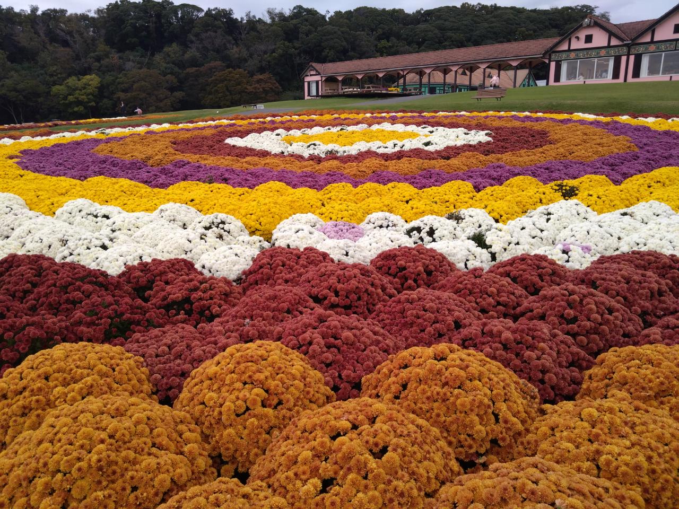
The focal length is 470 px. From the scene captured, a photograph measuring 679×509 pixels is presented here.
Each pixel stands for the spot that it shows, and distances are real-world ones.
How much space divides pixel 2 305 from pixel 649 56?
154 ft

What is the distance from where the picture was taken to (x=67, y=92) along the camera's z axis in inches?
2016

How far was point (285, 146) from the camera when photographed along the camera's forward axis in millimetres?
15180

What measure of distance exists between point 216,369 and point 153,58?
74154 millimetres

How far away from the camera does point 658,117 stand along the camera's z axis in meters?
17.6

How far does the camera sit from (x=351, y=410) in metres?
2.97

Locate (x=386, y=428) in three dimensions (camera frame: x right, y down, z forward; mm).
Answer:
(280, 1025, 2754)

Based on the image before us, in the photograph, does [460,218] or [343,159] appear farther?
[343,159]

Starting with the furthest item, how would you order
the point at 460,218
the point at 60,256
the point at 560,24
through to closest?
the point at 560,24
the point at 460,218
the point at 60,256

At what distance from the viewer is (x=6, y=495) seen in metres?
2.55

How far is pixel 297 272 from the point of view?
5.71 meters

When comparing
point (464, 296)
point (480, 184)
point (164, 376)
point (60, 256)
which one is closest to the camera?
point (164, 376)

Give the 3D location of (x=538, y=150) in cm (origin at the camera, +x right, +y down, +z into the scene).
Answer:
(538, -281, 1262)

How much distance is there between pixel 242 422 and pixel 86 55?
7739 cm

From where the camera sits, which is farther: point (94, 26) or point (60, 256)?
point (94, 26)

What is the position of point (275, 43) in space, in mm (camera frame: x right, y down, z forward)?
(-9739, -31862, 70500)

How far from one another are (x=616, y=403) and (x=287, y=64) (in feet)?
244

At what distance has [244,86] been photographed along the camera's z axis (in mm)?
56688

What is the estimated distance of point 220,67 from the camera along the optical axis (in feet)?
203

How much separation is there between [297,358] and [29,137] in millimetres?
20423

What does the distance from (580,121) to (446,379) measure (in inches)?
680

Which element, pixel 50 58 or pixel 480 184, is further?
pixel 50 58

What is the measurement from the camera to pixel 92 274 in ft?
17.1
